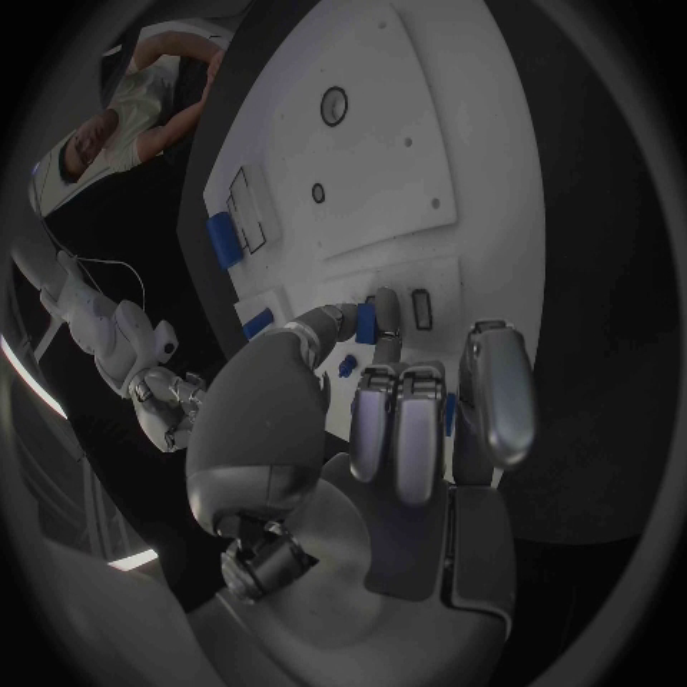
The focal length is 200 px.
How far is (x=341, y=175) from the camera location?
110 mm

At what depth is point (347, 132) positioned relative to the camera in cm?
9.3

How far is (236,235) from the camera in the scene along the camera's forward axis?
21.6cm

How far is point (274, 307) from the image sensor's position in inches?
8.72

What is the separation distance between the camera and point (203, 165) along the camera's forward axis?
0.699 feet

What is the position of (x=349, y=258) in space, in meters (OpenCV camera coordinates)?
(0.004, -0.053, 0.147)

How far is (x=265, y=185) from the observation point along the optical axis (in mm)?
157

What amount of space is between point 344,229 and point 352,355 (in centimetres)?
10.4

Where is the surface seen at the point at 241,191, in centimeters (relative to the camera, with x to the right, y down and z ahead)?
(-10.4, -12.2, 15.4)

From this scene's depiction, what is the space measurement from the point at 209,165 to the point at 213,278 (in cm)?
20.9

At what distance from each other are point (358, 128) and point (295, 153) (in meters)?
0.06

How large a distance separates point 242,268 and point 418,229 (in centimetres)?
24.9

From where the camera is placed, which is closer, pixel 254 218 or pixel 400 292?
pixel 400 292

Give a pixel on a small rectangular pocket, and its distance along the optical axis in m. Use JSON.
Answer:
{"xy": [422, 307], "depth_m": 0.120}

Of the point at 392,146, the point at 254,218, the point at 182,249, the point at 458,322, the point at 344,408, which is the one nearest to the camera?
the point at 392,146

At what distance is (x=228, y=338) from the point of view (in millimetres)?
477

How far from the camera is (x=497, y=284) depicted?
3.61 inches

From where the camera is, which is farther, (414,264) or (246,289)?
(246,289)
